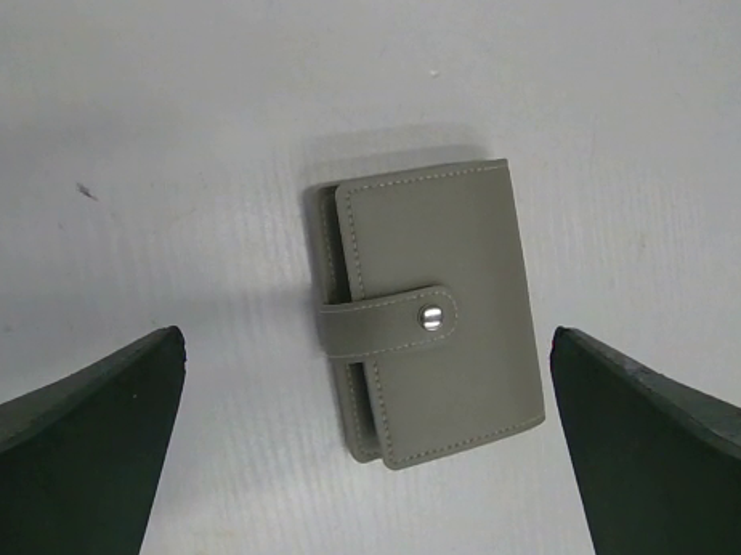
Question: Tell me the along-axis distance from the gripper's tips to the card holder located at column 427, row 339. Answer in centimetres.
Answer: 4 centimetres

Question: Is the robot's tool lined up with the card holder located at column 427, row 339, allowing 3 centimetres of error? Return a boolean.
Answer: false

